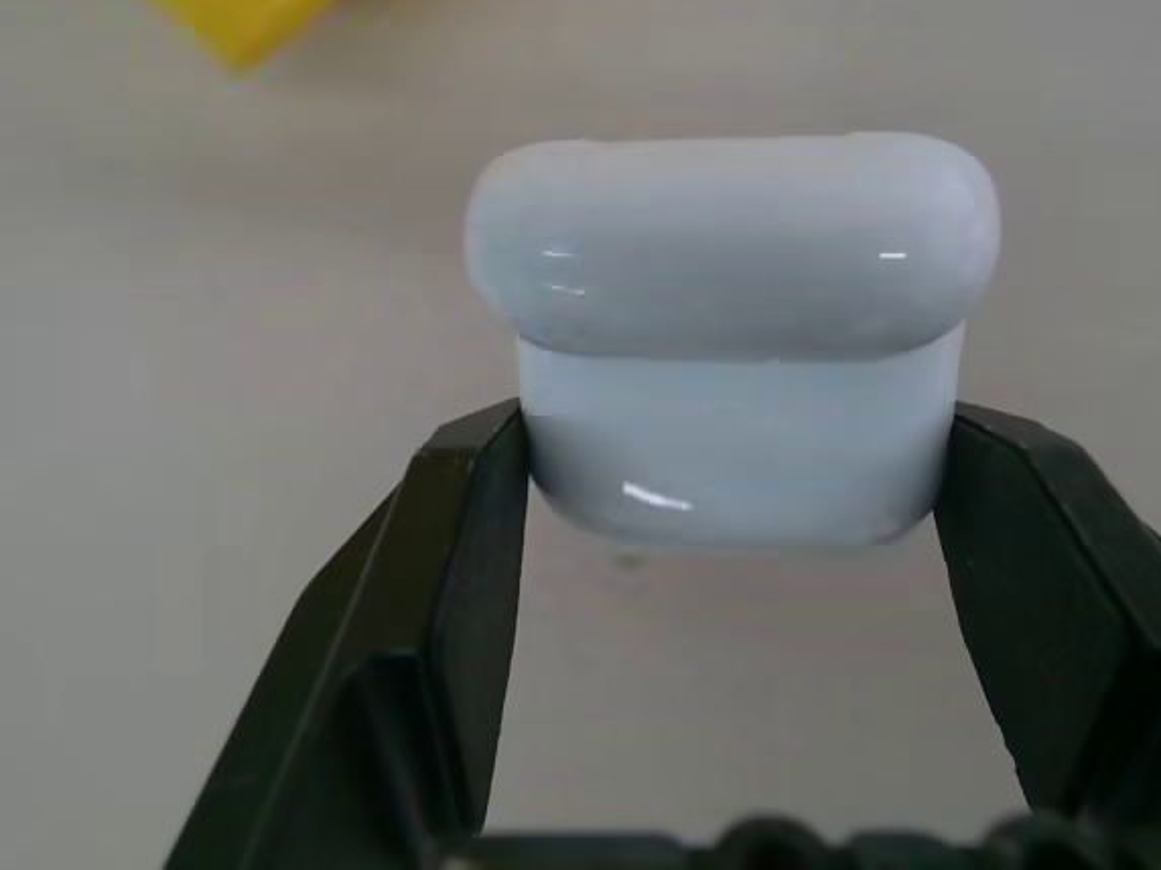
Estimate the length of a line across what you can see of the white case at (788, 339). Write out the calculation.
Physical size ~ 4.6 cm
Endpoints: (520, 339), (961, 339)
Size in the image = 961 - 520 = 441 px
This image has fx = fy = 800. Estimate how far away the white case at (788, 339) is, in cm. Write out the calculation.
Distance from the camera = focal length * physical size / size in the image = 800 * 4.6 / 441 = 8.3 cm
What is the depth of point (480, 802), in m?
0.07
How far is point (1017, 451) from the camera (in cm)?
7.8
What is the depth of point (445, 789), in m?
0.07
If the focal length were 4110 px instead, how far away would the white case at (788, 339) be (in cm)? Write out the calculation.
Distance from the camera = focal length * physical size / size in the image = 4110 * 4.6 / 441 = 42.9 cm
